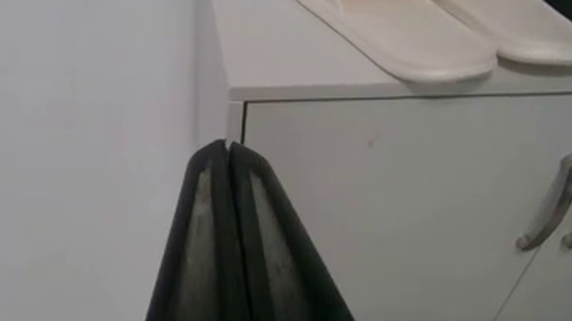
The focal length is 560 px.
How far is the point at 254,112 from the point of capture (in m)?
0.365

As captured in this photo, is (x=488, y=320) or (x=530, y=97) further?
(x=488, y=320)

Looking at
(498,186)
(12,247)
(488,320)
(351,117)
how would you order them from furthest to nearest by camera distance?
(12,247), (488,320), (498,186), (351,117)

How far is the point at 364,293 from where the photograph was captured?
51.4 centimetres

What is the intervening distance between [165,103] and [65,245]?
299mm

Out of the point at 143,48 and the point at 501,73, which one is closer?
the point at 501,73

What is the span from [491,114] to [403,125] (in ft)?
0.201

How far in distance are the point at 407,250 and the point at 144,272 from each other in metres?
0.522

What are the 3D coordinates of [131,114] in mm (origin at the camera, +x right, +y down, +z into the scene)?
(-201, -60, 694)

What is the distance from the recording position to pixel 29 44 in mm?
611

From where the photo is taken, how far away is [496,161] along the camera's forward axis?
443mm

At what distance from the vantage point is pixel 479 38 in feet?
1.315

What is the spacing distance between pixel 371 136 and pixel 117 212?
0.503 m

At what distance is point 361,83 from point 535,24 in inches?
5.44

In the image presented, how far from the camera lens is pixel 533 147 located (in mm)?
442

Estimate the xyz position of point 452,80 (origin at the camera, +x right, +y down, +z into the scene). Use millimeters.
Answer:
(100, -49, 371)

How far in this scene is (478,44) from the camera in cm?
39.3

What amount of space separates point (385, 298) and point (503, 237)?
112mm

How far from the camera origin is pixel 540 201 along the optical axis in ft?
1.583

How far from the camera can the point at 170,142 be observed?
733mm

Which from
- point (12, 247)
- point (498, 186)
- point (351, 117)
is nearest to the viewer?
point (351, 117)

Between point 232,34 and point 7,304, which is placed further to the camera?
point 7,304

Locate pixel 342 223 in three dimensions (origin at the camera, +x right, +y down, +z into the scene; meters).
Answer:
(0.042, 0.051, 0.450)
